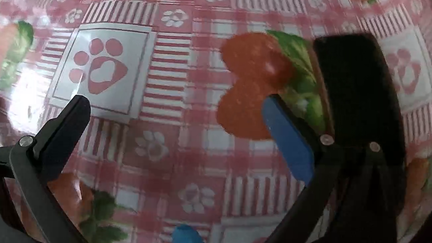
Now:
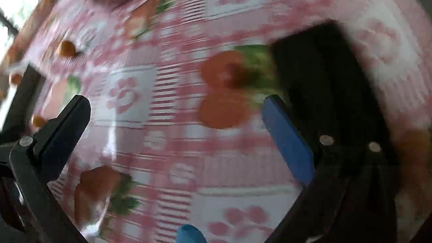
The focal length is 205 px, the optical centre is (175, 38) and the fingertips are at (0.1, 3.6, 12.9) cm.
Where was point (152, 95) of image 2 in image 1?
[148, 73]
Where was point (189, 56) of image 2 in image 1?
[206, 28]
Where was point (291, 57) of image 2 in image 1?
[340, 64]
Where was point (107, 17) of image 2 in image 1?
out of view
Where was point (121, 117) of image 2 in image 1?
[95, 100]
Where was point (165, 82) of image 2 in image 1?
[169, 57]
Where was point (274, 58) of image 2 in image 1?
[318, 59]
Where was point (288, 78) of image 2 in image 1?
[334, 87]
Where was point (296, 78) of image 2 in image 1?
[343, 89]
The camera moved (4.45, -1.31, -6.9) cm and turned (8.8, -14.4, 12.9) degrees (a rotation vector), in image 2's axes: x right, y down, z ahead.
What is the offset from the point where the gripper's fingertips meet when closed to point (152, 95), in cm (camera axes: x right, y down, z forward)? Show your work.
Match in image 1: (148, 73)
Lens distortion: small
Without the rotation = (148, 73) rotated by (-8.8, 14.4, -12.9) degrees = (212, 106)
Parallax in x = 212 - 152 = 60 px
Pixels from centre = 212 - 175 = 37 px
Depth = (focal length * move right - pixels from centre * move ahead) / parallax = (205 * 4.45 - 37 * (-6.9)) / 60 = (912.25 - (-255.3)) / 60 = 1167.55 / 60 = 19.5 cm
Right of the camera = (x - centre x) * depth / focal length = (152 - 175) * 19.5 / 205 = -2.2 cm
Down from the camera = (y - centre y) * depth / focal length = (95 - 38) * 19.5 / 205 = 5.4 cm
From the fingertips = (right, down, depth) - fingertips = (-2.2, 5.4, 19.5) - (0.1, 3.6, 12.9) = (-2.3, 1.8, 6.6) cm
Between the fingers? no
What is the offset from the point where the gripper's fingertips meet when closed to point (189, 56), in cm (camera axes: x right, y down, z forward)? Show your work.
Match in image 1: (206, 28)
Lens distortion: small
Without the rotation = (206, 28) rotated by (-8.8, 14.4, -12.9) degrees = (262, 47)
Parallax in x = 262 - 189 = 73 px
Pixels from centre = 262 - 175 = 87 px
Depth = (focal length * move right - pixels from centre * move ahead) / parallax = (205 * 4.45 - 87 * (-6.9)) / 73 = (912.25 - (-600.3)) / 73 = 1512.55 / 73 = 20.7 cm
Right of the camera = (x - centre x) * depth / focal length = (189 - 175) * 20.7 / 205 = 1.4 cm
Down from the camera = (y - centre y) * depth / focal length = (56 - 38) * 20.7 / 205 = 1.8 cm
From the fingertips = (right, down, depth) - fingertips = (1.4, 1.8, 20.7) - (0.1, 3.6, 12.9) = (1.3, -1.8, 7.8) cm
Between the fingers? no
